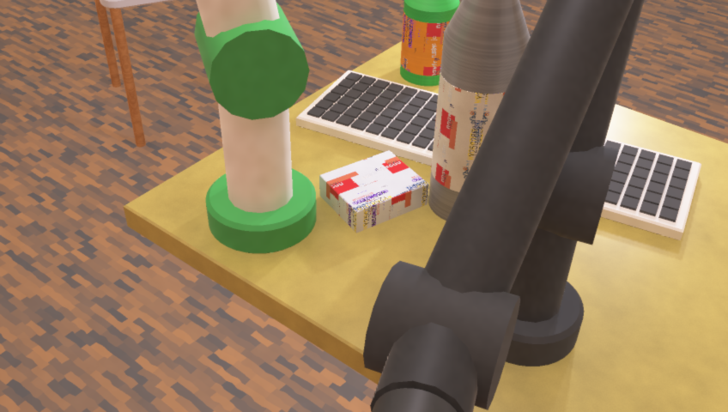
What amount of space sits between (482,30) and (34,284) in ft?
4.878

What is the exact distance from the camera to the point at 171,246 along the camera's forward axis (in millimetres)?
749

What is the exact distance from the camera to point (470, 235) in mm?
458

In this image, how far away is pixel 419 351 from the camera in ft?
1.366

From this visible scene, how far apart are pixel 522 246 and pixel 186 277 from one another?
146.1 centimetres

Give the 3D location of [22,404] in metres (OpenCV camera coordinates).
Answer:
(-0.684, 0.398, 1.528)

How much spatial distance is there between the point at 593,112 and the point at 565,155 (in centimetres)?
6.1

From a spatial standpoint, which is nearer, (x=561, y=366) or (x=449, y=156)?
(x=561, y=366)

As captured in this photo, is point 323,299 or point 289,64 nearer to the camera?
point 289,64

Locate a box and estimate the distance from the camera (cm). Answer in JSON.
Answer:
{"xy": [373, 190], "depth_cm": 75.3}

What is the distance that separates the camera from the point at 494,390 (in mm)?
462

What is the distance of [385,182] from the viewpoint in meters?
0.764

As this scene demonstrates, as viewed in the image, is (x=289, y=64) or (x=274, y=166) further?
(x=274, y=166)

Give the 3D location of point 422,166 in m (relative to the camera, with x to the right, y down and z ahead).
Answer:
(0.064, -0.044, 0.835)

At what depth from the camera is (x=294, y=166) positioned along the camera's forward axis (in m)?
0.830

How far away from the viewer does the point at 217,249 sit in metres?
0.721

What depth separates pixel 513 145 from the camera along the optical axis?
1.549ft

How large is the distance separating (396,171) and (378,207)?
0.057m
